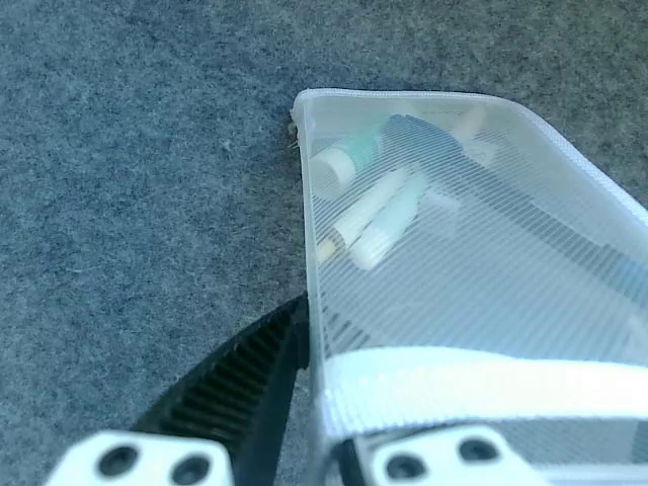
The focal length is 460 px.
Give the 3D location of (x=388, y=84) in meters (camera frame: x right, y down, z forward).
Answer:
(0.037, -0.090, 0.260)

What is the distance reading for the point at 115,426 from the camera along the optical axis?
0.24 m

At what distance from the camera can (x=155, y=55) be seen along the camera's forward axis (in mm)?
262

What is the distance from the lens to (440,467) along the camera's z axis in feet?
0.22

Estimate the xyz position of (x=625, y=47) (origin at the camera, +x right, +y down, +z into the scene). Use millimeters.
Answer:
(174, -113, 262)

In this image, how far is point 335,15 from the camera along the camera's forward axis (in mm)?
264

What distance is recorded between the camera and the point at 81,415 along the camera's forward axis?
0.798 ft

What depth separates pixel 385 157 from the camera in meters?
0.25

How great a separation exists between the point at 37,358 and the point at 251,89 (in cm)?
18.7

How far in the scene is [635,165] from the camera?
10.08 inches

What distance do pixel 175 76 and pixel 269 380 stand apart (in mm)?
215

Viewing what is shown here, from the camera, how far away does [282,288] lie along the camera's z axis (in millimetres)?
251

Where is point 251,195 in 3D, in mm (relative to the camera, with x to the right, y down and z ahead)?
(-39, -26, 255)

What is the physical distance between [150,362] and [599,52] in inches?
12.02

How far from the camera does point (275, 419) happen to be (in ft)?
0.33

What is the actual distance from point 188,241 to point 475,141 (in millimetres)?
168

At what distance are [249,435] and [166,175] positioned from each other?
0.20 metres
